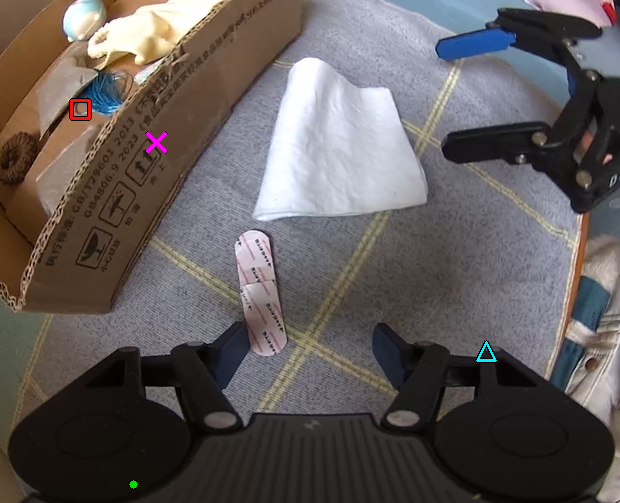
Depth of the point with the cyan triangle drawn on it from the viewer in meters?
0.086
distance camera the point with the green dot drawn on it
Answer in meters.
0.036
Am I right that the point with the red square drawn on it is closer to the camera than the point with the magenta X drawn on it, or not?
Nope
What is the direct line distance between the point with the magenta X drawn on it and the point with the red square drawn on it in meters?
0.117
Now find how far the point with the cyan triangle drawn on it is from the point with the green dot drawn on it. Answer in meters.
0.102
